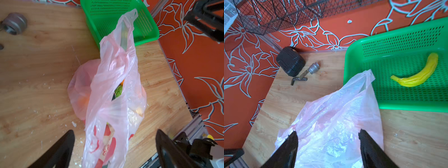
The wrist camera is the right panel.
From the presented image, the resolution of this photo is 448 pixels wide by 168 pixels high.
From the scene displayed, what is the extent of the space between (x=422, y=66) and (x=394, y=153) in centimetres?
29.6

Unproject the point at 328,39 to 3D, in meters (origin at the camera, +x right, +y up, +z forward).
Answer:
(-0.043, 0.243, 0.537)

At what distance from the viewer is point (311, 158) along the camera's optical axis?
0.230 m

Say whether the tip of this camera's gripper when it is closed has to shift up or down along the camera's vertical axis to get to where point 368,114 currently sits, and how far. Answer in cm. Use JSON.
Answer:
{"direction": "down", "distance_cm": 2.4}

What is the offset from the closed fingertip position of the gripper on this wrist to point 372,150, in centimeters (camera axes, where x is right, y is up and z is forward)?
(3.5, 0.2, -2.3)

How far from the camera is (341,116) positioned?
23.6cm

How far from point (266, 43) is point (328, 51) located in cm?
49.5

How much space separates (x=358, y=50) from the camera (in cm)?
41.9

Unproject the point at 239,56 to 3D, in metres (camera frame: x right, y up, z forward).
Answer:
(-0.605, 0.163, 0.542)

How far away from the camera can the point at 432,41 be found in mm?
354

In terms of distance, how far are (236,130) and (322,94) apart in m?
0.615

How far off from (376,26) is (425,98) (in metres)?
0.308

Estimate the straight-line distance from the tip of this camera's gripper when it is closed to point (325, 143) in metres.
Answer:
0.162

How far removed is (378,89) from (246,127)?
2.799ft

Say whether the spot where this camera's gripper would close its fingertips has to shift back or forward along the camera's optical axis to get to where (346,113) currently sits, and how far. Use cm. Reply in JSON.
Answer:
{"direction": "forward", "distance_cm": 14.1}

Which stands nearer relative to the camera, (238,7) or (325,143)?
(325,143)

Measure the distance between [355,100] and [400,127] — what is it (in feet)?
0.685

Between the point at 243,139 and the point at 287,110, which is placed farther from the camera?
the point at 243,139

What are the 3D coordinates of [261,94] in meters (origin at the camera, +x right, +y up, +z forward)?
(-0.565, -0.074, 0.675)

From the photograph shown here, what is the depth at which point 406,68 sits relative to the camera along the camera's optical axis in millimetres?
379

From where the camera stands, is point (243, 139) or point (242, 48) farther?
point (243, 139)

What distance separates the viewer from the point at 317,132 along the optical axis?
0.235 meters

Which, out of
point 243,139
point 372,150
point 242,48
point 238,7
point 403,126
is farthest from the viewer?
point 243,139

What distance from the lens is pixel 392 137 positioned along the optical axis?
1.075 ft

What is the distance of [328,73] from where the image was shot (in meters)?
0.522

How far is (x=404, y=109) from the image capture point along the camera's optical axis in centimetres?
26.1

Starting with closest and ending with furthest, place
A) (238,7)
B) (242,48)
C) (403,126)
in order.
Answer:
(403,126), (238,7), (242,48)
